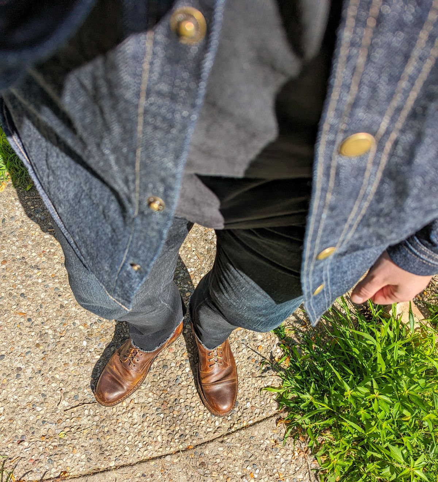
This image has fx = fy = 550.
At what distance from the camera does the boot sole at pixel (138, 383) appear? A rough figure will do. It's roughly 141 centimetres from the lens.
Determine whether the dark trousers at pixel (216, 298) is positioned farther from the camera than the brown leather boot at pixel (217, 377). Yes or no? No.
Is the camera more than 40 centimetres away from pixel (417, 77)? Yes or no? Yes.
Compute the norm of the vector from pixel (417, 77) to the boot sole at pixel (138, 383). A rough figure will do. Roughly 102 centimetres in a straight line.
